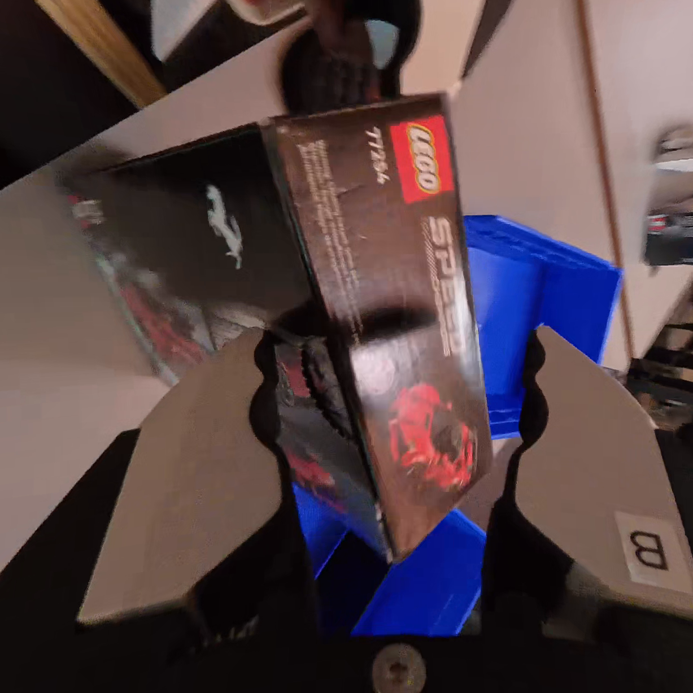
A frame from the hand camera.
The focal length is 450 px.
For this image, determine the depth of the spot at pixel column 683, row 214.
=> 0.685 metres
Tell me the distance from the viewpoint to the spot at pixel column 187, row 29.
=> 0.139 metres
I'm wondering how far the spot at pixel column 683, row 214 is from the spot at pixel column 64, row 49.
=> 0.827 metres
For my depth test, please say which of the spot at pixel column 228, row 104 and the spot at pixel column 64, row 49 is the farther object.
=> the spot at pixel column 64, row 49
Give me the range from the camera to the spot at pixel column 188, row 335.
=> 0.223 metres
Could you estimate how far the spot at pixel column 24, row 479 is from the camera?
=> 0.331 metres
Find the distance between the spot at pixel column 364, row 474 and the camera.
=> 0.138 metres
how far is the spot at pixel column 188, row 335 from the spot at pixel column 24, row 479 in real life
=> 0.198 metres
